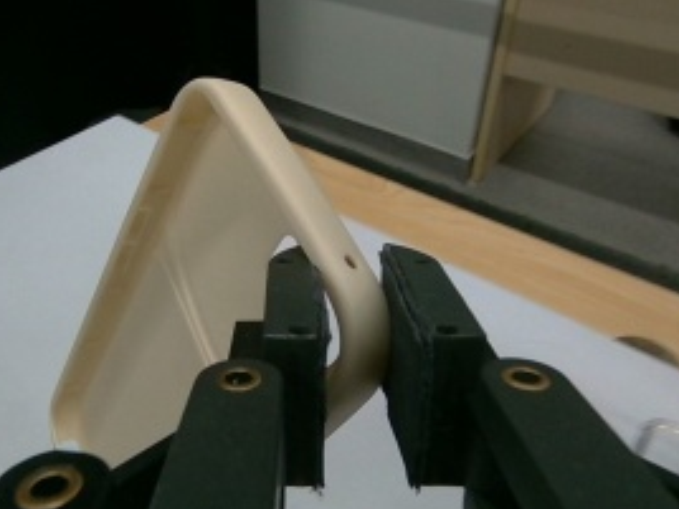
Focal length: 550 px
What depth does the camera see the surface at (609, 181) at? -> 1.651 metres
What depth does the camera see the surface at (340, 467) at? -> 0.298 metres
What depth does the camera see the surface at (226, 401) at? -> 0.064 metres
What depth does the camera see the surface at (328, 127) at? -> 1.833 metres
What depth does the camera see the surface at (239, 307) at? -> 0.145 metres
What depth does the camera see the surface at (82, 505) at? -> 0.051 metres
